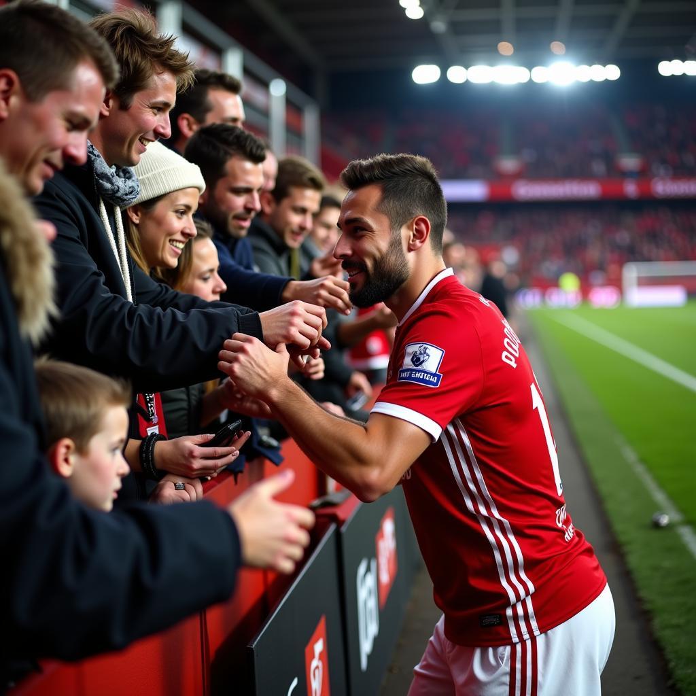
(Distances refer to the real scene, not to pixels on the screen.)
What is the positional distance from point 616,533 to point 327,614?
12.1ft

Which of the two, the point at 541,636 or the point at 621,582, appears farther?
the point at 621,582

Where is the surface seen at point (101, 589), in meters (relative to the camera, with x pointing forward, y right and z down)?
(1.14, -0.34, 0.34)

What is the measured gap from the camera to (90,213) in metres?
2.16

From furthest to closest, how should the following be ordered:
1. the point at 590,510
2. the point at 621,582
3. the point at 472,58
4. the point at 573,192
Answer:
1. the point at 573,192
2. the point at 472,58
3. the point at 590,510
4. the point at 621,582

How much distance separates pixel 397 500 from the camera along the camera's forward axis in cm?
527

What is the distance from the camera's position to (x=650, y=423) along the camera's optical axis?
1032 cm

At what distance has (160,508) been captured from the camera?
4.12ft

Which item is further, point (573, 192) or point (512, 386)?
point (573, 192)

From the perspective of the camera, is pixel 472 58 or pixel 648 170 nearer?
pixel 472 58

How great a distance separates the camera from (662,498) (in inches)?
276

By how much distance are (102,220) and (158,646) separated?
1153mm

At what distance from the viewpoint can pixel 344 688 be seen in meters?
3.40

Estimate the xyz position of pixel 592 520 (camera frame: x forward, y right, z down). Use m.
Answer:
(6.68, 2.00, 1.41)

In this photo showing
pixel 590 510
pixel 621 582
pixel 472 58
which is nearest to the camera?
pixel 621 582

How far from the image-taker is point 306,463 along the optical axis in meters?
4.09

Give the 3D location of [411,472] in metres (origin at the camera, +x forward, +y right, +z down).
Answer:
(2.44, 0.19, 0.37)

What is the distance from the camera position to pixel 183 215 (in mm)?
2928

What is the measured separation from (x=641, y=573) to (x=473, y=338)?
3.76m

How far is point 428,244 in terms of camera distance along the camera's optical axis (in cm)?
260

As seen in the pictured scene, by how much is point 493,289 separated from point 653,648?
10405mm

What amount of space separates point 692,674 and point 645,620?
0.81 meters

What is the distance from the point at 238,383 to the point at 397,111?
42.3 meters
